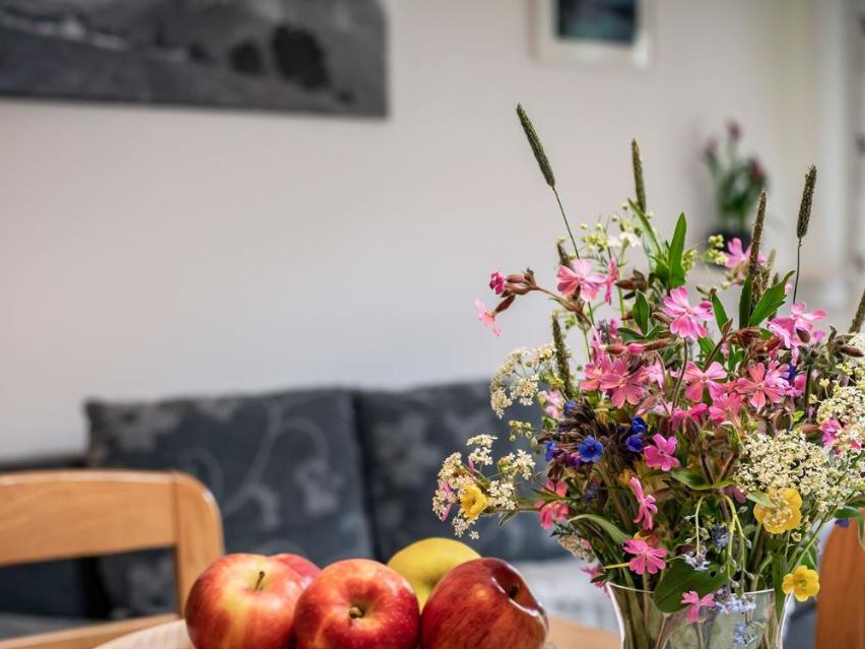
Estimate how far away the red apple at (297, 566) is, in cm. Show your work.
Edge pixels: (276, 554), (308, 585)
True span ≈ 3.8 cm
Span in the image = √((308 − 276)² + (585 − 554)²) = 45 px
Focal length ≈ 1220 px
Distance = focal length × true span ÷ span in the image = 1220 × 3.8 ÷ 45 = 103.0 cm
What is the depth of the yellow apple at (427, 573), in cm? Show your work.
Edge pixels: (419, 610), (480, 555)
True span ≈ 7.0 cm
Span in the image = √((480 − 419)² + (610 − 555)²) = 82 px
Distance = focal length × true span ÷ span in the image = 1220 × 7.0 ÷ 82 = 104.1 cm
